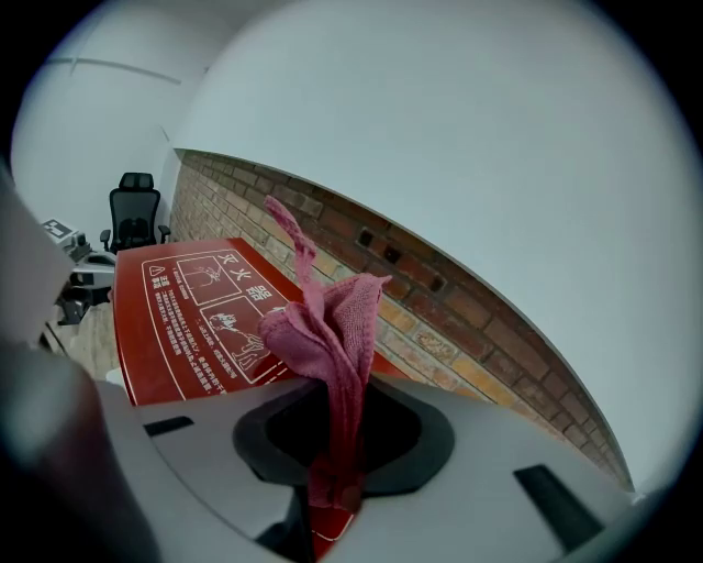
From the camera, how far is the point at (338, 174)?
25.3 cm

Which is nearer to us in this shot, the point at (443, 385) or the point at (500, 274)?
The point at (500, 274)

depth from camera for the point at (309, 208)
44.4 cm

